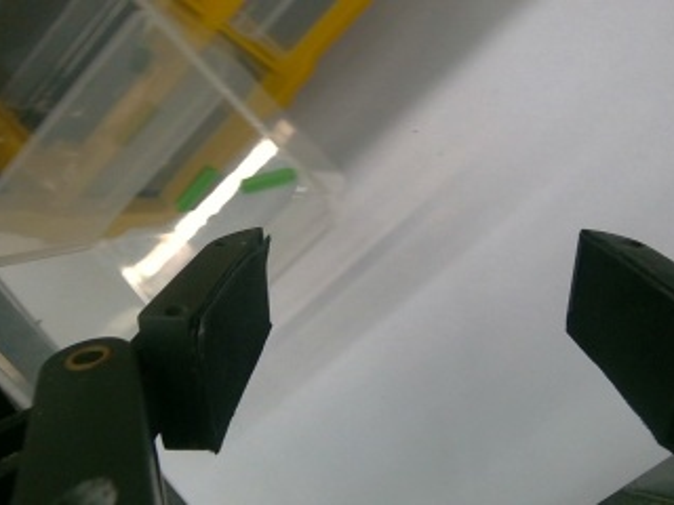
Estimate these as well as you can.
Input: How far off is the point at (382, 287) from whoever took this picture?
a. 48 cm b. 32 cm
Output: b
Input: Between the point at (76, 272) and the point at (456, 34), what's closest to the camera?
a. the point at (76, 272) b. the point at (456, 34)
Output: b
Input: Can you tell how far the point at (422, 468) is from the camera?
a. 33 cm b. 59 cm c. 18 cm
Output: a
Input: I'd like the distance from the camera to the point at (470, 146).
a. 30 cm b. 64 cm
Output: a
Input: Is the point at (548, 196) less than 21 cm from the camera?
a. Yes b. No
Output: b
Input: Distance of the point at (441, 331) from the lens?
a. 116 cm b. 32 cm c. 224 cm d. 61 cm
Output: b
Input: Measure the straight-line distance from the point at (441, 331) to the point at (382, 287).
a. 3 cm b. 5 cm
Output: b
